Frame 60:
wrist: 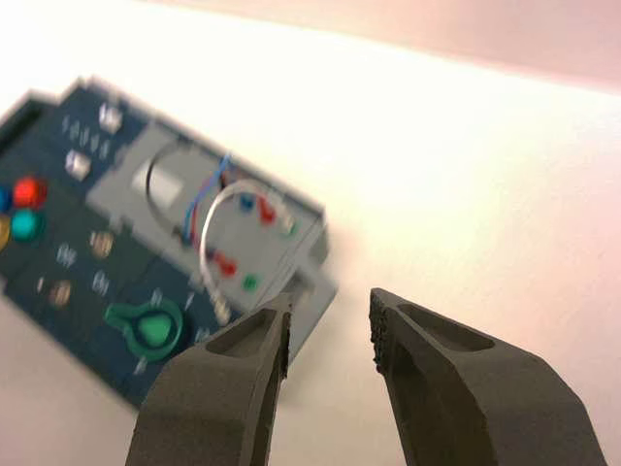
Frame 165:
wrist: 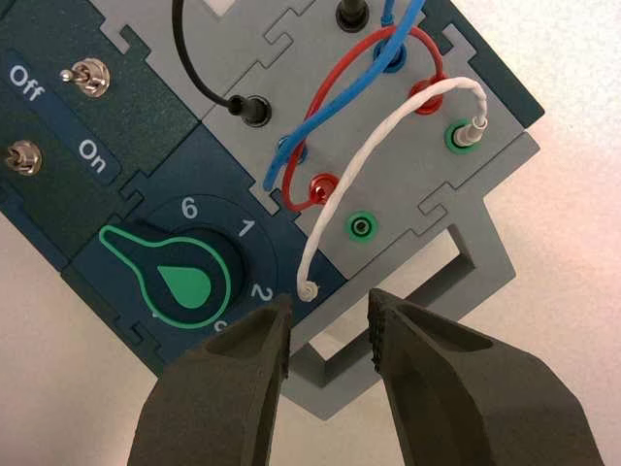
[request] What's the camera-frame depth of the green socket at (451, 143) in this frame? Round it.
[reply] 0.17 m.
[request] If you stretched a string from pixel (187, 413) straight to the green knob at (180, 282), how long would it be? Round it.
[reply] 0.12 m.
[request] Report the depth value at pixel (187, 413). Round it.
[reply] 0.07 m.
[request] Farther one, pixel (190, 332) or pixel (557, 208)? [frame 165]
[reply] Pixel (557, 208).
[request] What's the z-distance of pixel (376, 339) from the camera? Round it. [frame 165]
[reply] 0.13 m.
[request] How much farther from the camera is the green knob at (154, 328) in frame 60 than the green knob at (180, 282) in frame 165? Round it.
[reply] 0.14 m.
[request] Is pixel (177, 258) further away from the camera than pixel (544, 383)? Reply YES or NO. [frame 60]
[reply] YES.
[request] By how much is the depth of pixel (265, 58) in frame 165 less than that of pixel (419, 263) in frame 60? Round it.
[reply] 0.25 m.
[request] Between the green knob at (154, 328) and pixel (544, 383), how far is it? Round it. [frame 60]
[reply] 0.29 m.
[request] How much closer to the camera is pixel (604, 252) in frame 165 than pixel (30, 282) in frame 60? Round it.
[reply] 0.10 m.
